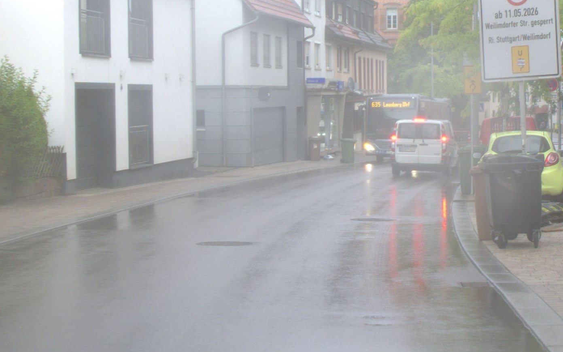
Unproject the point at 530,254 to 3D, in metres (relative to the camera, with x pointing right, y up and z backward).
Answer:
(3.08, -0.96, -17.21)

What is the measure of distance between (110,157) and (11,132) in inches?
317

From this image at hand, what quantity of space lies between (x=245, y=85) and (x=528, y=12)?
2974cm

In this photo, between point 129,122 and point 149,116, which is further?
point 149,116

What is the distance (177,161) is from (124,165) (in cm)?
479

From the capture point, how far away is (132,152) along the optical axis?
3558cm

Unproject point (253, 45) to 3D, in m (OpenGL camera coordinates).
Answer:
(-1.01, 4.68, -50.27)

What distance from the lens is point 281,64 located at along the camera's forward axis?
5523cm

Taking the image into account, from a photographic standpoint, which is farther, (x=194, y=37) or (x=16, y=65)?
(x=194, y=37)

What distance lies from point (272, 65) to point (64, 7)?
72.7ft

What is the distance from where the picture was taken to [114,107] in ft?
115

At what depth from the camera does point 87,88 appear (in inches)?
1264

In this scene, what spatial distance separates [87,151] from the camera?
105ft

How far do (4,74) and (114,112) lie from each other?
3.97 m

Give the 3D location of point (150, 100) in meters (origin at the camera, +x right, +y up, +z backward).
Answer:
(-3.57, 2.05, -37.86)

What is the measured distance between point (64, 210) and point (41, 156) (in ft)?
7.75

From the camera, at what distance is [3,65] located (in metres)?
31.8

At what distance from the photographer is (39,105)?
2800 cm

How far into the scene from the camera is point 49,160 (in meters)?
28.4

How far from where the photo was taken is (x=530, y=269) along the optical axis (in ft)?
50.4

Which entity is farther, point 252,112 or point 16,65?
point 252,112

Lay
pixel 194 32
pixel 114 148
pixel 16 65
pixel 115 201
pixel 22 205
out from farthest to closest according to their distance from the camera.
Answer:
pixel 194 32 → pixel 114 148 → pixel 16 65 → pixel 115 201 → pixel 22 205

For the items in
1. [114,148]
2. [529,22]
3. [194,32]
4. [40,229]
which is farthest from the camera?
[194,32]
